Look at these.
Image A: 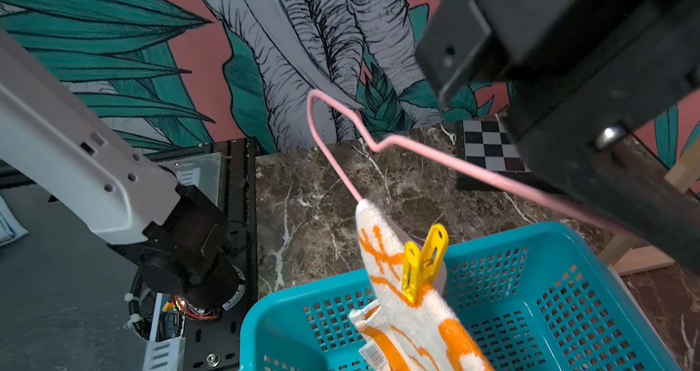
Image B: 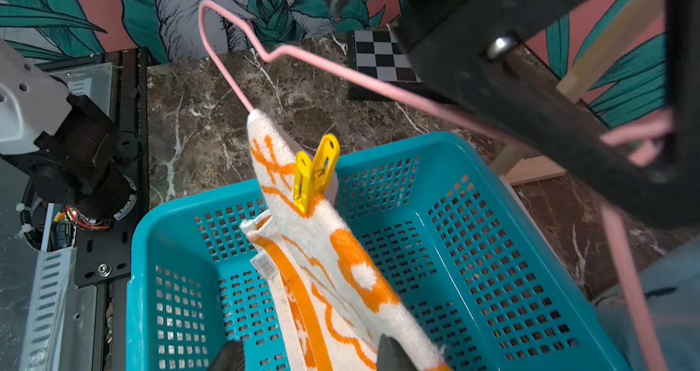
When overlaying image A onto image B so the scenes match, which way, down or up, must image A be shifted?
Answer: Up
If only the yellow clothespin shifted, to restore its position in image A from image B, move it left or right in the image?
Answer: Right
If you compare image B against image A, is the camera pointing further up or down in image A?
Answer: Up
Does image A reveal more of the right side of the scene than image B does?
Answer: No
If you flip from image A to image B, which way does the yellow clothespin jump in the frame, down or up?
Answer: Up
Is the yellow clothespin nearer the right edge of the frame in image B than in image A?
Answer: No
